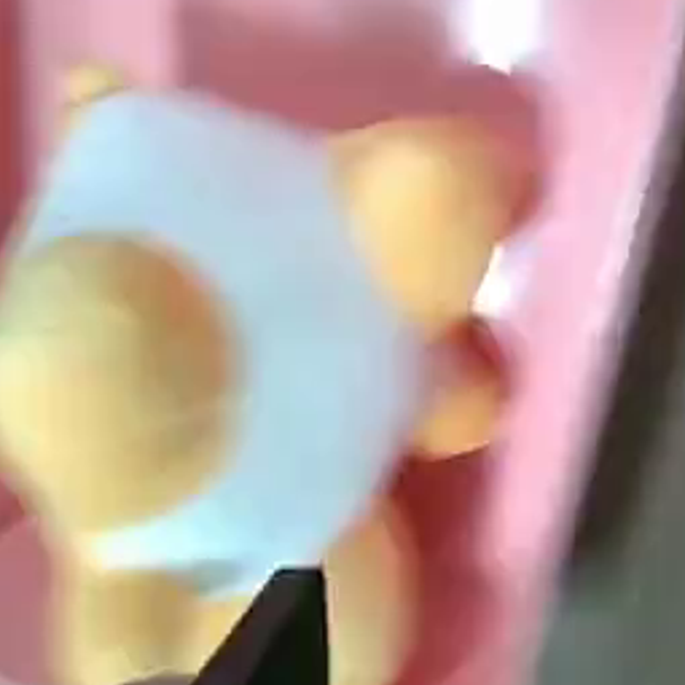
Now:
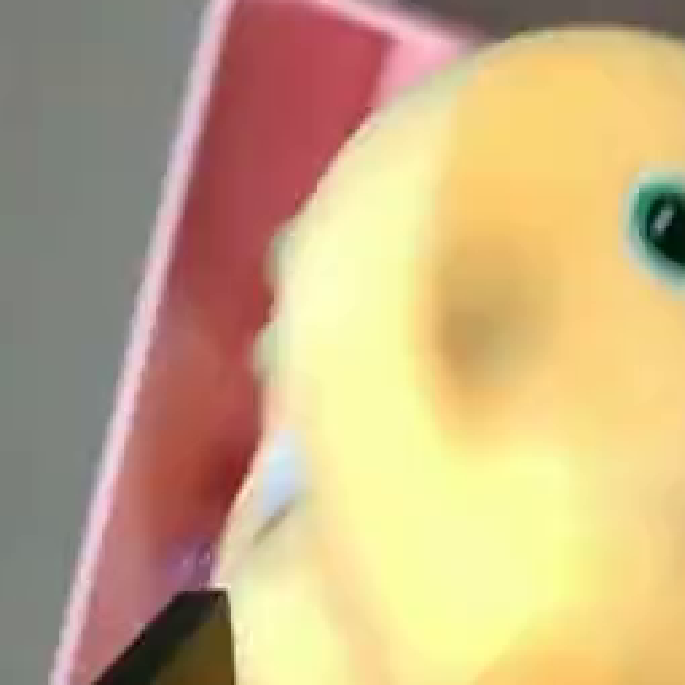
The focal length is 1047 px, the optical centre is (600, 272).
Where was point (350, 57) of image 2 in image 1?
out of view
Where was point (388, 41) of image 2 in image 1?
out of view
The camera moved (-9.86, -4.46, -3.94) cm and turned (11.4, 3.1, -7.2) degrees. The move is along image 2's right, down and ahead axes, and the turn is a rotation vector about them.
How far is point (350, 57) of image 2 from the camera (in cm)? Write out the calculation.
Match in image 1: out of view, so can't triangulate
Depth ~ 33.4 cm
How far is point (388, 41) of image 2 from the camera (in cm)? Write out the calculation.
Match in image 1: out of view, so can't triangulate
Depth ~ 35.0 cm
